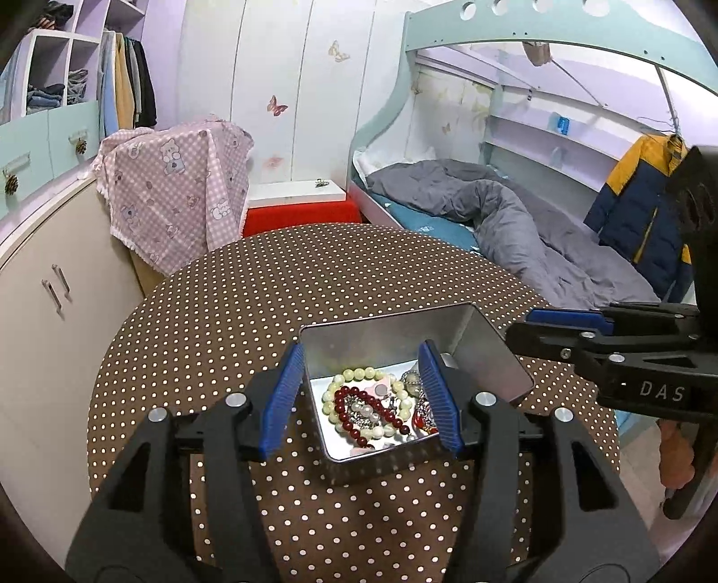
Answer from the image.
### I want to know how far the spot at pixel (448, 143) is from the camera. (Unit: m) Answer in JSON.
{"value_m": 1.85}

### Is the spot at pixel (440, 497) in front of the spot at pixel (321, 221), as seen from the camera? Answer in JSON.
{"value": true}

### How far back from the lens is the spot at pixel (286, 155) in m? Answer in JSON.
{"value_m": 1.55}

